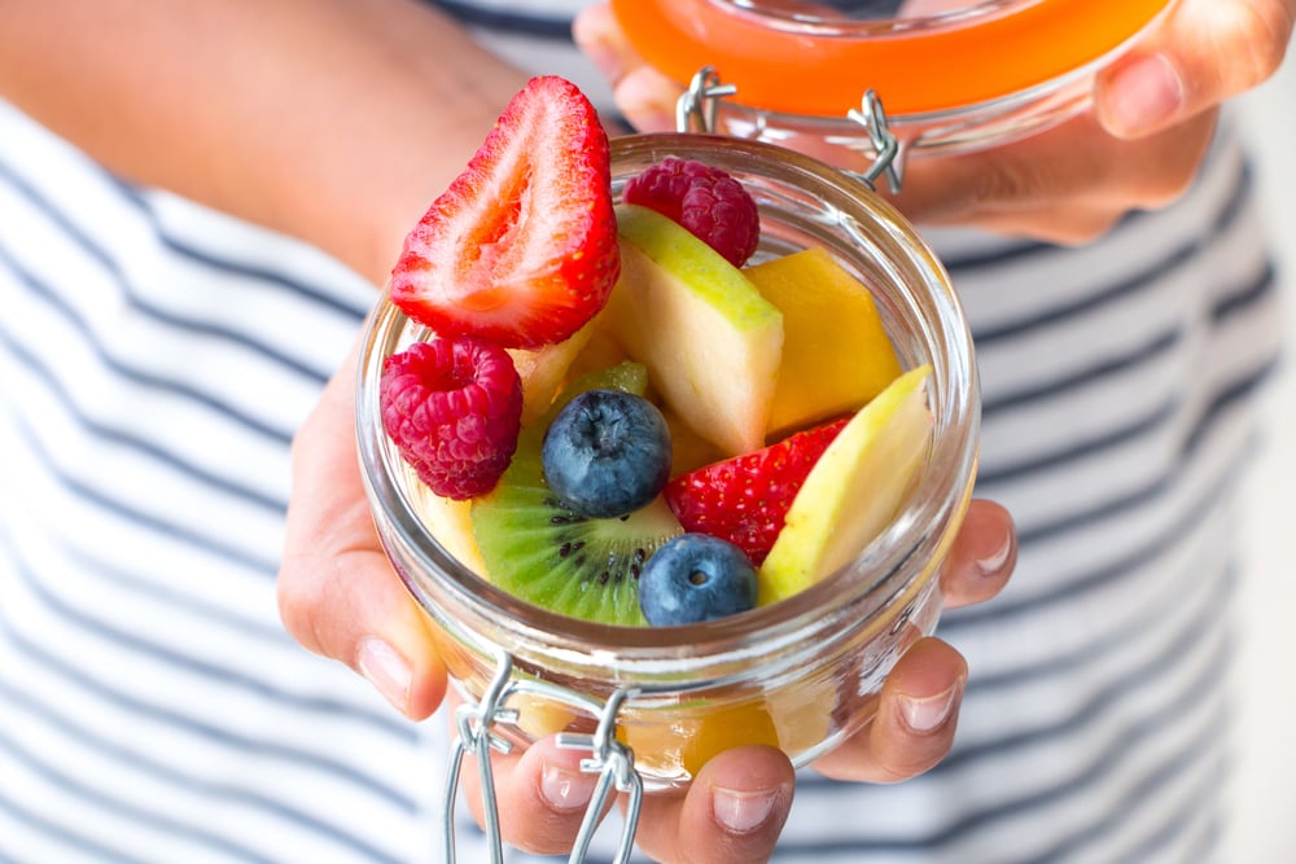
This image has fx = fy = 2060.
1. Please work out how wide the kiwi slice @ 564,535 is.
About 3.2 centimeters
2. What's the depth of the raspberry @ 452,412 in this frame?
About 28.2 centimeters
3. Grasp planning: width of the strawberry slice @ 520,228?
About 2.8 centimeters
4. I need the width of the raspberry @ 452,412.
About 2.0 centimeters
